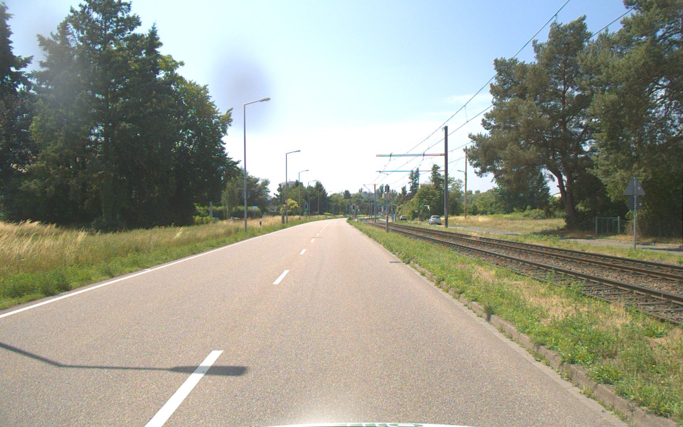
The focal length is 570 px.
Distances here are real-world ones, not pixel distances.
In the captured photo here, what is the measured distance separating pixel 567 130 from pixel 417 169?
17614mm

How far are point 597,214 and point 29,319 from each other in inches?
1666

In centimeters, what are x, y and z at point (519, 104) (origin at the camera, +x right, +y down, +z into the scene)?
(1342, -779, 4461)

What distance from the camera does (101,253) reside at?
1656 cm

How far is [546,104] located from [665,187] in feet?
58.1

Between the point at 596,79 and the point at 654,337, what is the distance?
1124 inches

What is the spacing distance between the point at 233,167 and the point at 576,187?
3825 centimetres

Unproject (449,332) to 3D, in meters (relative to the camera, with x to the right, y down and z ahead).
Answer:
(1.31, 1.49, 7.36)

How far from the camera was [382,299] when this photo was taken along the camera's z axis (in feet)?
32.6

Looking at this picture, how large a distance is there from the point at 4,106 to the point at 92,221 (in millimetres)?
16329

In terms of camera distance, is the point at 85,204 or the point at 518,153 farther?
the point at 85,204

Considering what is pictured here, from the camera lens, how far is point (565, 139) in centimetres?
4747

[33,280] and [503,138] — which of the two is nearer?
[33,280]

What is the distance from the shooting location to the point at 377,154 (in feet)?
198

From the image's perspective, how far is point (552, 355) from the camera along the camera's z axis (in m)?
5.98

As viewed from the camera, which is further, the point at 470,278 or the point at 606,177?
the point at 606,177

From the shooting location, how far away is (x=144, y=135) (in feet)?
167

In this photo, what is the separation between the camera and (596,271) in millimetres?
16220

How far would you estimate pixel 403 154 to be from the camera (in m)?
60.4

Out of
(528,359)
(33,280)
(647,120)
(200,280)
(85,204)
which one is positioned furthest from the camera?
(85,204)

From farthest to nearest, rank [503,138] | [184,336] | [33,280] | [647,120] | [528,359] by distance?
[503,138]
[647,120]
[33,280]
[184,336]
[528,359]

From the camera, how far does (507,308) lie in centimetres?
801

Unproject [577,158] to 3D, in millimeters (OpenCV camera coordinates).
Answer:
(17006, -3602, 42470)
